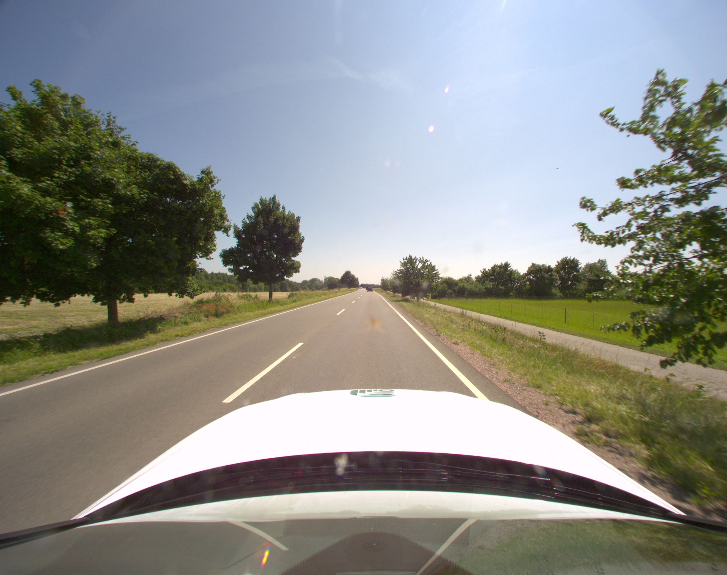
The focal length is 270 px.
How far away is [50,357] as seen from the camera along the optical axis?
20.0ft

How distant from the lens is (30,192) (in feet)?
20.0

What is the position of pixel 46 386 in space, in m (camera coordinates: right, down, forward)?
(-5.19, 1.60, 4.38)

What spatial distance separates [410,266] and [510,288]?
113 feet

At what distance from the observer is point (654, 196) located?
336 cm

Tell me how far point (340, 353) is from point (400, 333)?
10.2 ft

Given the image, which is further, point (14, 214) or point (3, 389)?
point (14, 214)

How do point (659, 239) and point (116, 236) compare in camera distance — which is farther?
point (116, 236)

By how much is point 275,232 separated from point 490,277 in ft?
156

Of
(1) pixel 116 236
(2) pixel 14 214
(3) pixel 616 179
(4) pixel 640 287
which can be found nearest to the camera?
(3) pixel 616 179

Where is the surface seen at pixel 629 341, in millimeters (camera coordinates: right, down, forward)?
(12122, 2548, 12634)

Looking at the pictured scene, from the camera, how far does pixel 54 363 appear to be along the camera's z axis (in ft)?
18.7

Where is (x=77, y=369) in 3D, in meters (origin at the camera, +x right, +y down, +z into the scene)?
(-5.69, 1.60, 5.31)

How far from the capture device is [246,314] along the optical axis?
15478 mm

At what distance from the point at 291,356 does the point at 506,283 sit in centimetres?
5714

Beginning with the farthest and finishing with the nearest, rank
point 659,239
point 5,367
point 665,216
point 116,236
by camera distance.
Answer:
point 116,236, point 5,367, point 665,216, point 659,239

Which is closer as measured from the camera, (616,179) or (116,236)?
(616,179)

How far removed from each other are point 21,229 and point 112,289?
232cm

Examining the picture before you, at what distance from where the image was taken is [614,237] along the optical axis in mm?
3915

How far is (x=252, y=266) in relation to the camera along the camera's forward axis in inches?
900

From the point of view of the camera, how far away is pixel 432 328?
10204 millimetres

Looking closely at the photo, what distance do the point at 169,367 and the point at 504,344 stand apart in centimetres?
818

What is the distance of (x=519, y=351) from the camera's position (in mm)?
7208
